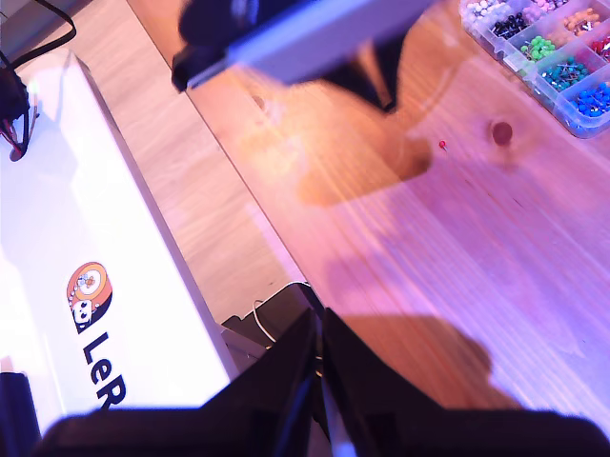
does pixel (283, 20) sit further than 0.2 metres away from the lens
No.
camera to pixel (324, 184) distance pls
0.294 metres.
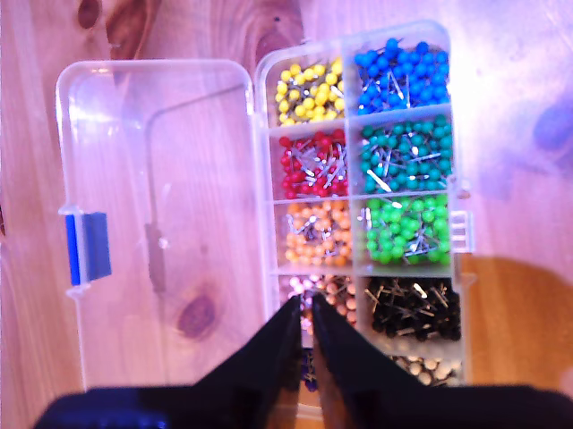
does pixel (305, 231) sit further than 0.1 metres away from the lens
Yes.
camera to pixel (515, 251) distance pls
0.130 metres.
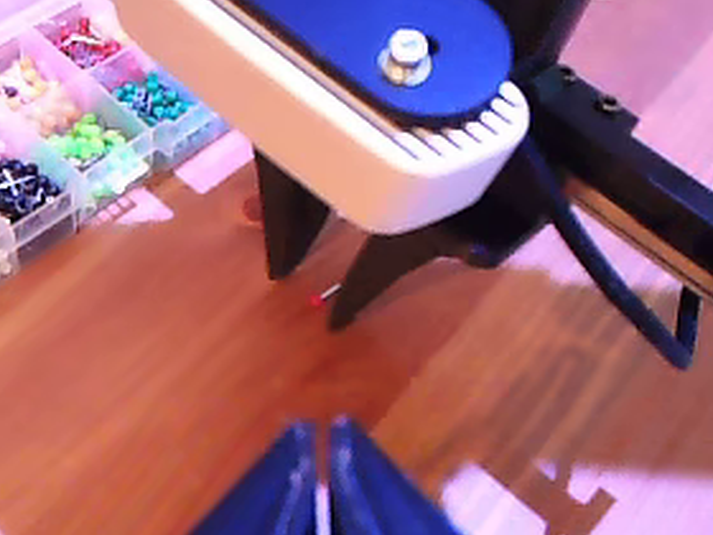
does pixel (604, 411) sit further than 0.16 metres away from the lens
Yes.
camera to pixel (696, 44) distance pls
0.402 metres.
